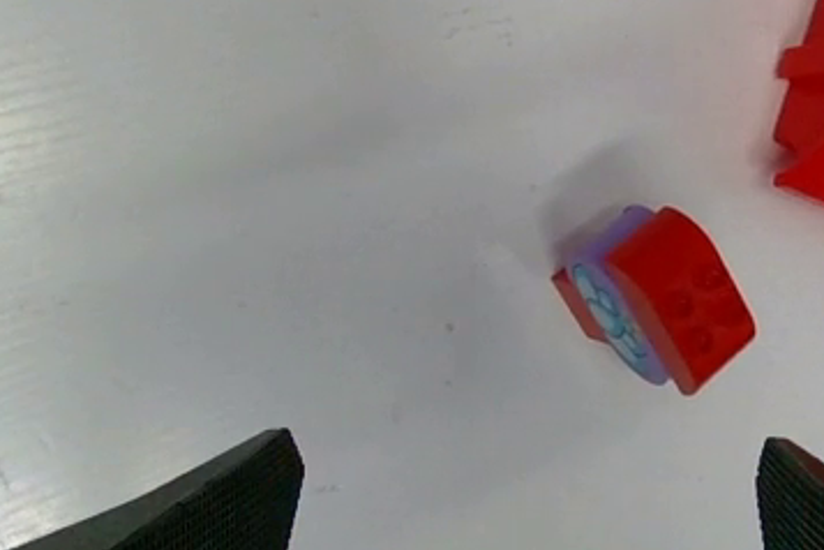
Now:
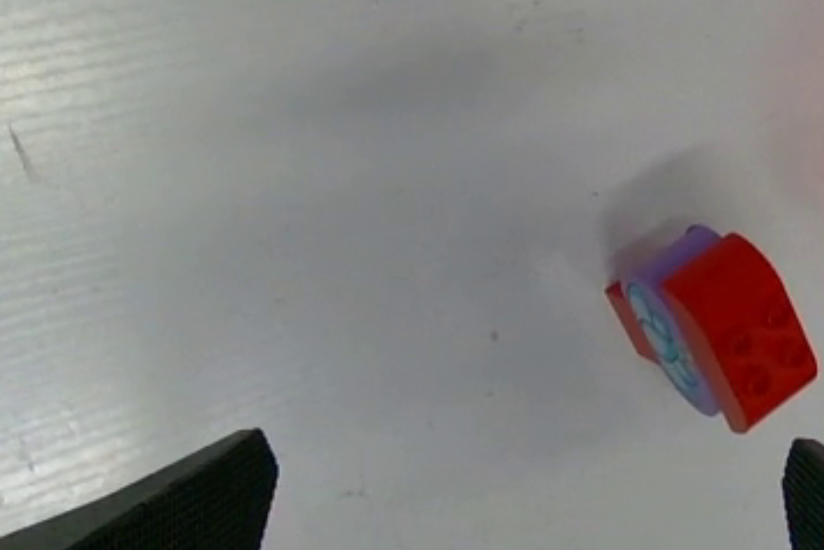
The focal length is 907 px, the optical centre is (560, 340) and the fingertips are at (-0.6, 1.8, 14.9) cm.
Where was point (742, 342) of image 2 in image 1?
[684, 305]
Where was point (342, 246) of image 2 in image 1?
[297, 254]
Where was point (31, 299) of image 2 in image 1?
out of view
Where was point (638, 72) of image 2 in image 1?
[566, 71]
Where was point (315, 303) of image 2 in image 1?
[273, 312]
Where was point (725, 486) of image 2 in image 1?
[680, 455]
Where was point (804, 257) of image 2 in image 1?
[734, 234]
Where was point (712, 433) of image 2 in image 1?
[663, 401]
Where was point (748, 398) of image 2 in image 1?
[695, 359]
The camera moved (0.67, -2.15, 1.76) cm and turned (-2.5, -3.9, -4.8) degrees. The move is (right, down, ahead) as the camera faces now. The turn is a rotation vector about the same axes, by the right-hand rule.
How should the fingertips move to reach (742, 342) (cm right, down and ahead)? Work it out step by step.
Match in image 1: (684, 305)
Lens distortion: small
With the camera's turn undone = (684, 305) rotated by (2.5, 3.9, 4.8) degrees = (752, 278)
Parallax in y = 278 - 342 = -64 px
Pixels from centre = 278 - 340 = -62 px
Depth = (focal length * move down - pixels from centre * move ahead) / parallax = (907 * (-2.15) - (-62) * 1.76) / (-64) = (-1950.05 - (-109.12)) / (-64) = -1840.93 / (-64) = 28.8 cm
Right of the camera = (x - centre x) * depth / focal length = (742 - 560) * 28.8 / 907 = 5.8 cm
Down from the camera = (y - centre y) * depth / focal length = (342 - 340) * 28.8 / 907 = 0.1 cm
From the fingertips = (right, down, depth) - fingertips = (5.8, 0.1, 28.8) - (-0.6, 1.8, 14.9) = (6.4, -1.7, 13.9) cm
Is that point where the fingertips would close? no
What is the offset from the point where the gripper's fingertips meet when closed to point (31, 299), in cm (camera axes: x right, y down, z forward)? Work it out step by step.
Match in image 1: out of view, so can't triangulate
Estimated depth: about 27.7 cm
Right of the camera: about -16.4 cm
Down from the camera: about -1.3 cm
From the fingertips = (right, down, depth) - fingertips = (-16.4, -1.3, 27.7) - (-0.6, 1.8, 14.9) = (-15.8, -3.1, 12.8) cm
Is that point where the fingertips would close? no
